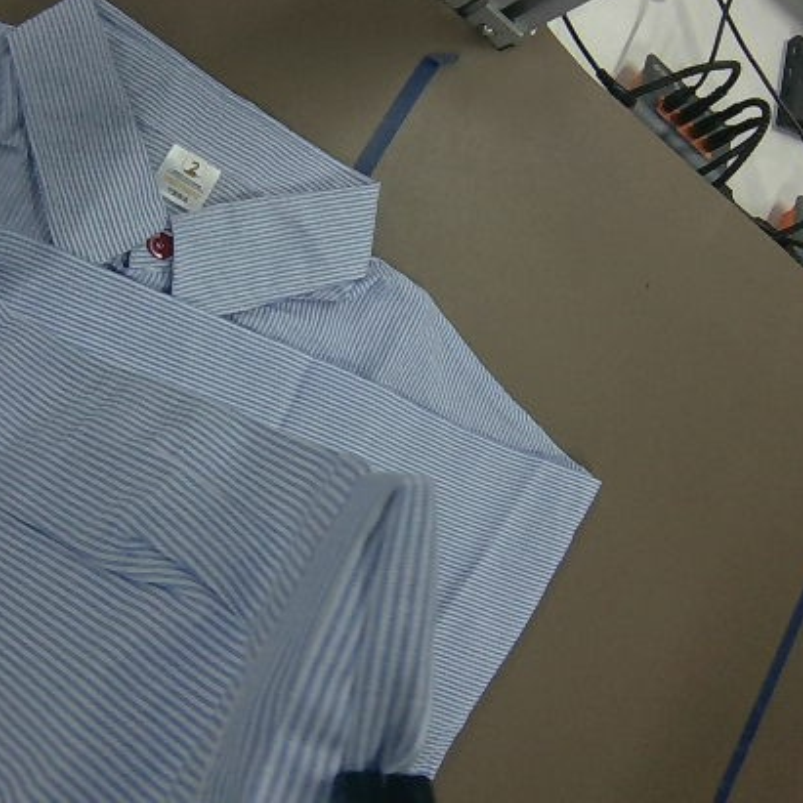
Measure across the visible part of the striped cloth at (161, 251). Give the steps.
Actual size: about 14.6 cm
Edges: (67, 342), (288, 130)
Size in the image = sqrt((288 - 67)^2 + (342 - 130)^2) = 306 px
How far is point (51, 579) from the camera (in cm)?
32.4
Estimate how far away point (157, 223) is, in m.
0.413
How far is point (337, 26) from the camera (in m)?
0.453
